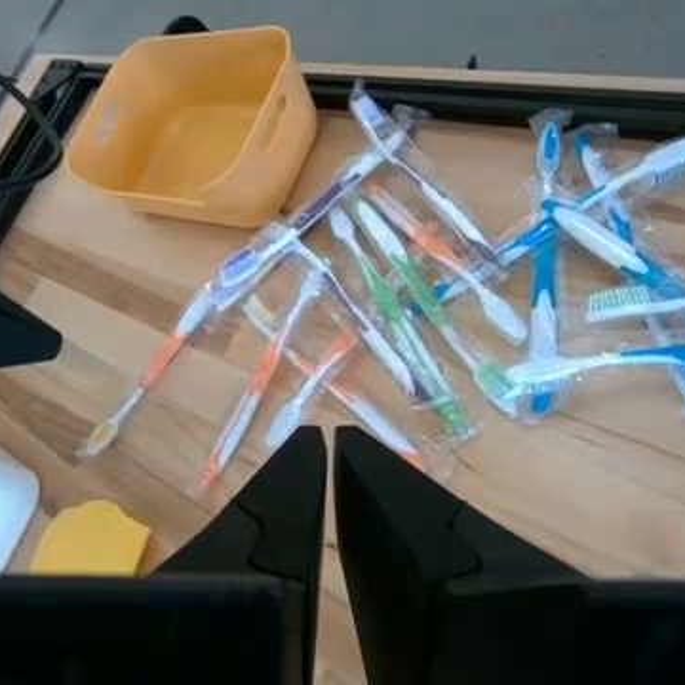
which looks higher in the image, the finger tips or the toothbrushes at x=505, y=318 the toothbrushes at x=505, y=318
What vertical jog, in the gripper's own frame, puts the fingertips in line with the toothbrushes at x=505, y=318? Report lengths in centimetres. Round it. down by 5
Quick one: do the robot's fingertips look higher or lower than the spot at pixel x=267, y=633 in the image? higher
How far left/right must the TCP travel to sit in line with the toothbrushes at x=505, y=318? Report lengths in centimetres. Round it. right by 12
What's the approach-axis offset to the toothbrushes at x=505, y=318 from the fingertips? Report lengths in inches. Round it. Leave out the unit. 9
